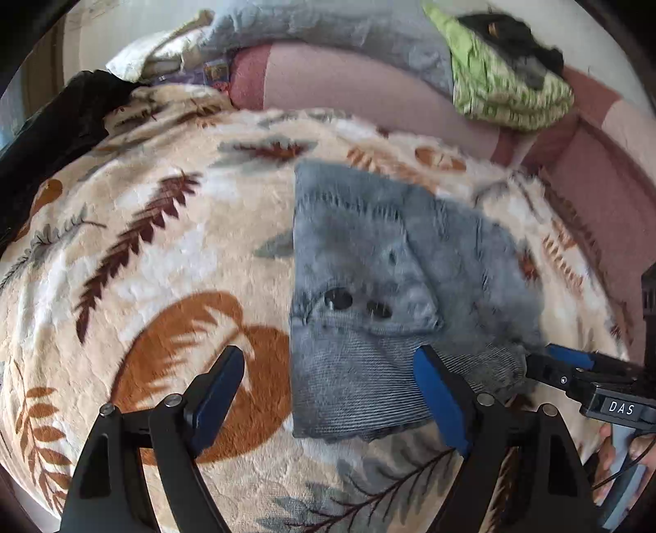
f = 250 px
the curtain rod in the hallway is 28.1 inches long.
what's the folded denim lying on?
It's lying on a cream quilted blanket with a leaf print.
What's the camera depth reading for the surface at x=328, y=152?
Approx. 33.2 cm.
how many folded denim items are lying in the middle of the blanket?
just one
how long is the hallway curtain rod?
The hallway curtain rod is 28.1 inches long.
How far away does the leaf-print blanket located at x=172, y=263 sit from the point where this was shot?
Approx. 18.0 cm.
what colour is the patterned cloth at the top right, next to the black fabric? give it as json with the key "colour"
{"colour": "green"}
